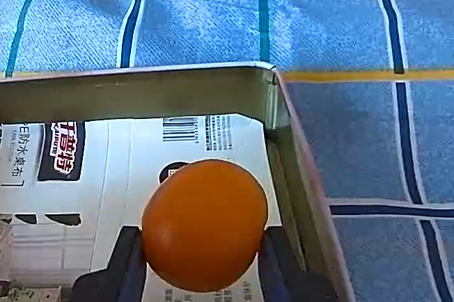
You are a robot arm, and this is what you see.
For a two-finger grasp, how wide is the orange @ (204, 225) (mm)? Probably around 33 mm.
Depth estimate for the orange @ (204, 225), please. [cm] Depth: 11 cm.
